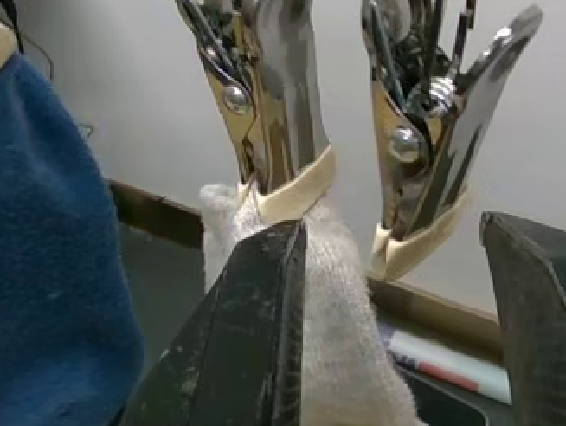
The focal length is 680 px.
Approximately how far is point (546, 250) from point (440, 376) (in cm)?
102.8

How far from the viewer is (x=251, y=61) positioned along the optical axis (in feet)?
0.500

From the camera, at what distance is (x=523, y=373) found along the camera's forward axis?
8.8cm

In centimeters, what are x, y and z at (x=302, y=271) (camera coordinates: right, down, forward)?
(0.3, 0.8, 9.1)

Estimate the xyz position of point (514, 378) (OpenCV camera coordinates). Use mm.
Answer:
(32, 23, 92)

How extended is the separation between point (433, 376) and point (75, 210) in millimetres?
915

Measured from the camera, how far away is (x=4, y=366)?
0.801 ft

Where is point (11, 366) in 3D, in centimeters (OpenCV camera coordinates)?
(-9.4, 5.3, 24.6)

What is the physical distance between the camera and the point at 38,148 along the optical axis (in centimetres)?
23.0

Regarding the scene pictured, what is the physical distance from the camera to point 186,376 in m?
0.070

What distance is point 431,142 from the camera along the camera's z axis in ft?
0.501

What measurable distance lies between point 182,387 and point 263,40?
0.099 meters

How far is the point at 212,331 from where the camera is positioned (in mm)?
74

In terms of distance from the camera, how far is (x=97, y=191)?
0.254m

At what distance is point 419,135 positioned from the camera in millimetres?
152
